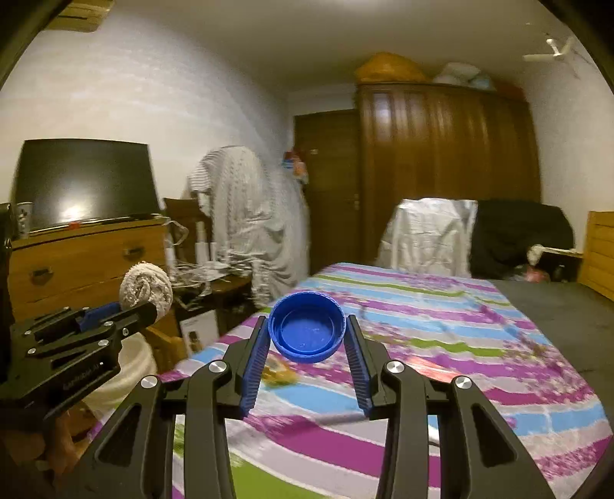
Farther one, the spot at pixel 412,346 or the spot at pixel 426,110?
The spot at pixel 426,110.
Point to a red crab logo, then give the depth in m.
Red crab logo not visible.
How do the blue plastic lid and the spot at pixel 369,256 compare, which is closer to the camera?
The blue plastic lid.
Tell me the distance from the camera to the spot at pixel 195,178.
About 1.47 metres.
